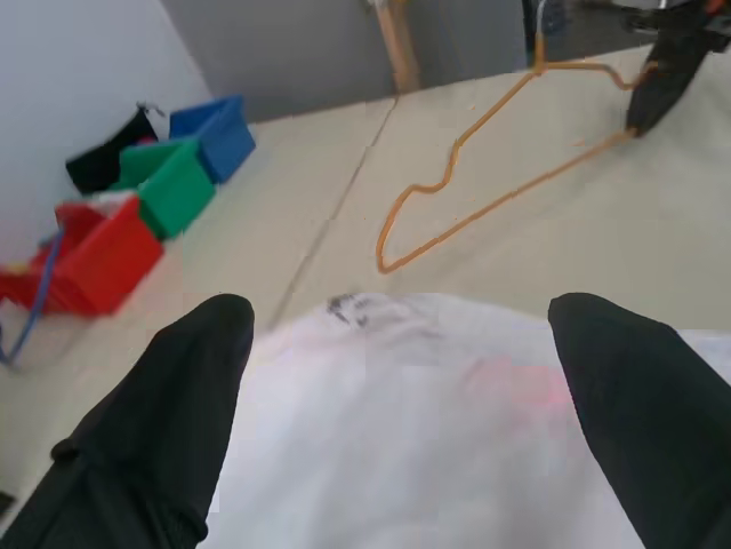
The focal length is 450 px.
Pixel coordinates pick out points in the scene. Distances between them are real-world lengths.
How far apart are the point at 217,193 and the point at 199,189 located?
0.105 feet

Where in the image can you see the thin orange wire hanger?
[501, 204]

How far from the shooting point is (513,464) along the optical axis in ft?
0.709

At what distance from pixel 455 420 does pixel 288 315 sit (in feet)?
0.612

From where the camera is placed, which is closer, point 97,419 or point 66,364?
point 97,419

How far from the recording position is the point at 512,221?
14.59 inches

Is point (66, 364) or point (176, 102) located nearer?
point (66, 364)

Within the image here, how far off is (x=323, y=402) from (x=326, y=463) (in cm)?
4.1

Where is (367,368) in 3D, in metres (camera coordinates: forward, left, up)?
(0.292, -0.002, -0.060)

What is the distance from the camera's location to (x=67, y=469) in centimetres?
5.9

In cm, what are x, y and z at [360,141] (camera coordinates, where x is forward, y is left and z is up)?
(58.9, 0.6, 17.7)

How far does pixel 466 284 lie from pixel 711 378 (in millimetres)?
274

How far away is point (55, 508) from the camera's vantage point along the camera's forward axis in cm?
5.5

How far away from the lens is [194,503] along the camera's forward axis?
0.228 ft

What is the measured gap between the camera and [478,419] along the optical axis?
239 millimetres

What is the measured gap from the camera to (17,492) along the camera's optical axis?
13.39 inches

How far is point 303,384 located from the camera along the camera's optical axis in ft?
0.986

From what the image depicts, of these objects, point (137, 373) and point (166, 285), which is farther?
point (166, 285)
